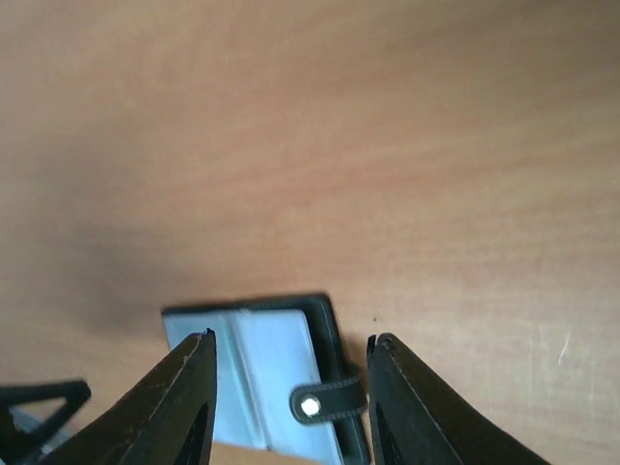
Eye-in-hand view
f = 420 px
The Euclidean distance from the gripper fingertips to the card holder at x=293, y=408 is 144 mm.
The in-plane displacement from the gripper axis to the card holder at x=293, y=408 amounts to 1 mm right and 120 mm down.
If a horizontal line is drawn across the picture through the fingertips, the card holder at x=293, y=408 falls below it.
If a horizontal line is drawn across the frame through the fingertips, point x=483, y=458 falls below it.
